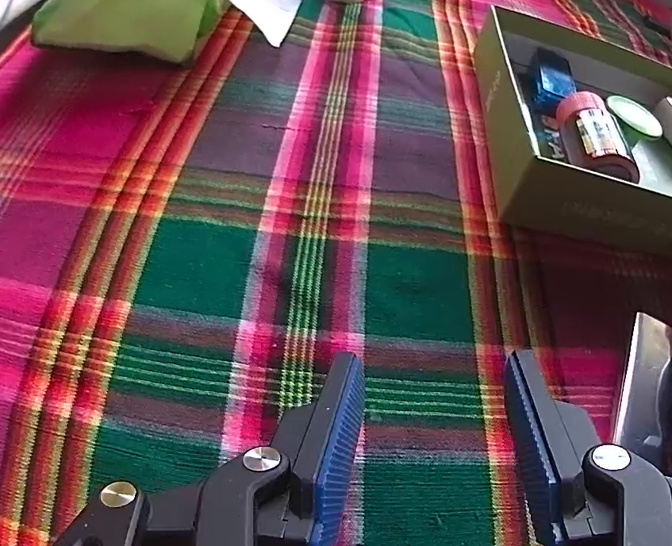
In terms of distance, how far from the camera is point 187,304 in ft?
0.502

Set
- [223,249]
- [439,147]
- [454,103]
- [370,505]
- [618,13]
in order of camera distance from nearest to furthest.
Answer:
[370,505] → [223,249] → [439,147] → [454,103] → [618,13]

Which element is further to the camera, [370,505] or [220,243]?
[220,243]

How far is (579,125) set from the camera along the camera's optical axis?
191mm

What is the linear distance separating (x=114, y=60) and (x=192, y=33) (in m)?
0.051

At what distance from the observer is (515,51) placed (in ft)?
0.851

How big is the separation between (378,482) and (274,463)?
54 mm

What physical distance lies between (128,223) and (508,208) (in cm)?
14.3

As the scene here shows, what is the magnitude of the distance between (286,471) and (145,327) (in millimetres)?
85

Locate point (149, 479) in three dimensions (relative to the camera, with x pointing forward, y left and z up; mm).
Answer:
(120, 54, -57)

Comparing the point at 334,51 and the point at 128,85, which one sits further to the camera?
the point at 334,51

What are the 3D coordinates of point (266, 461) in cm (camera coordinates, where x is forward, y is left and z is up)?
(8.4, 1.4, -3.4)

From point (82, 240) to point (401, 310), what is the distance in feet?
0.383

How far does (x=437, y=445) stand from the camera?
0.134 metres

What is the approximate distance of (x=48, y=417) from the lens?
0.409ft

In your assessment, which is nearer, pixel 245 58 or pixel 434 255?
pixel 434 255

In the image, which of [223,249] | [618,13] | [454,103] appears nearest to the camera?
[223,249]

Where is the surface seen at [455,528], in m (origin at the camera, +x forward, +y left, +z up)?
(0.120, -0.030, -0.072)

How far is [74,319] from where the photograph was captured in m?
0.144

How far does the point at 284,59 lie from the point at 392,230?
12.3 centimetres

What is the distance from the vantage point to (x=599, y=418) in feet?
0.465

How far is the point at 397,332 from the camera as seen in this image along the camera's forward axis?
15.6cm

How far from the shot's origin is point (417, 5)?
0.987 ft
